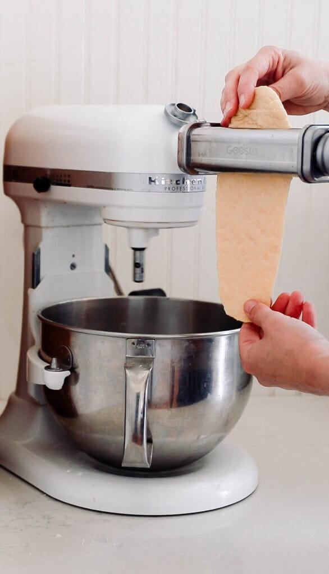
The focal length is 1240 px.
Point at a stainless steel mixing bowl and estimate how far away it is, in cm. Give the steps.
Location: (145, 378)
Endpoints: (40, 350), (243, 403)
Size in the image = sqrt((243 - 40)^2 + (403 - 350)^2) = 210 px
Physical size: about 24.1 cm
Distance = focal length * physical size / size in the image = 1240 * 24.1 / 210 = 142.3 cm
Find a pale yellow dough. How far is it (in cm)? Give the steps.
Location: (251, 217)
Endpoints: (240, 320), (264, 86)
Size in the image = sqrt((264 - 240)^2 + (320 - 86)^2) = 235 px
Physical size: about 24.4 cm
Distance = focal length * physical size / size in the image = 1240 * 24.4 / 235 = 128.7 cm
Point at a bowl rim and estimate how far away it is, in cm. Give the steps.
Location: (133, 335)
Endpoints: (37, 314), (240, 327)
Size in the image = sqrt((240 - 37)^2 + (327 - 314)^2) = 203 px
Physical size: about 23.1 cm
Distance = focal length * physical size / size in the image = 1240 * 23.1 / 203 = 141.1 cm
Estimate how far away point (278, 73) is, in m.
1.397
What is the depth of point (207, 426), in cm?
142.8
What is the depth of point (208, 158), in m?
1.287
